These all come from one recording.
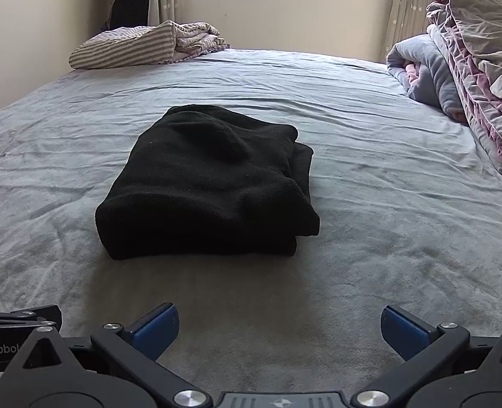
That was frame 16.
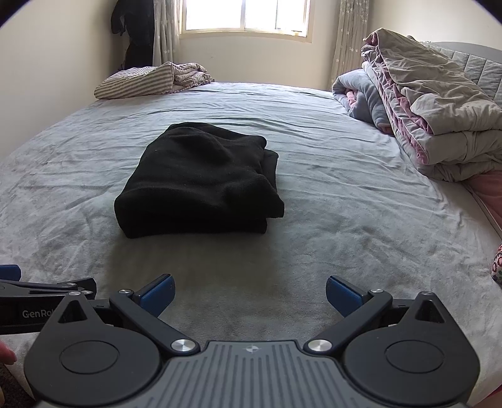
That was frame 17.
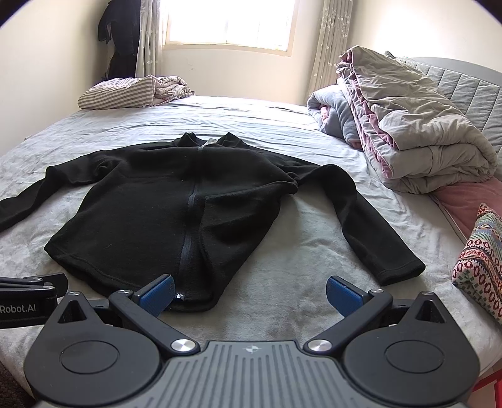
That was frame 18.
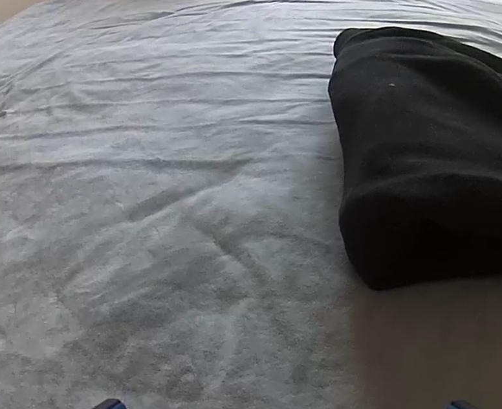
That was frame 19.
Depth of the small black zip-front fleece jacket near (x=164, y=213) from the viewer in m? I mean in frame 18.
0.362
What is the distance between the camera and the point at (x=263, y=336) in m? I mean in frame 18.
0.231
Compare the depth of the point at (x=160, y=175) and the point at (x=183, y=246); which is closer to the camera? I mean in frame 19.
point at (x=183, y=246)
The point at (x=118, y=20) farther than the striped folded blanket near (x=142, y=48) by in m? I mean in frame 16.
0.874
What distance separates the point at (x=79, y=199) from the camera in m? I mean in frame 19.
0.357
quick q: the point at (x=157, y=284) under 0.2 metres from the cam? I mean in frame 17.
yep
